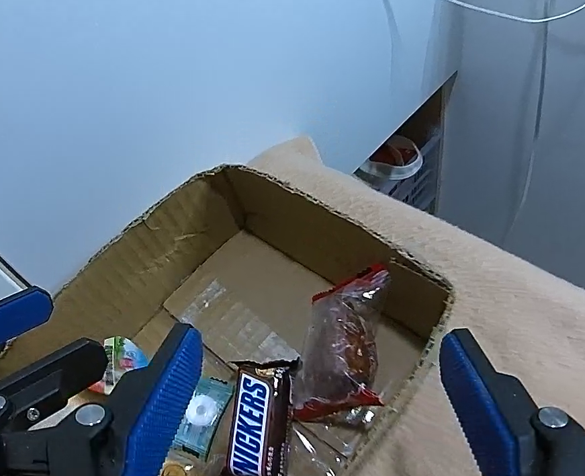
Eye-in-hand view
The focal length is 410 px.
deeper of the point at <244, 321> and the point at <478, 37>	the point at <478, 37>
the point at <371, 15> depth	0.373 m
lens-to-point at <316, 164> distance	0.330 m
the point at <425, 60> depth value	0.494 m
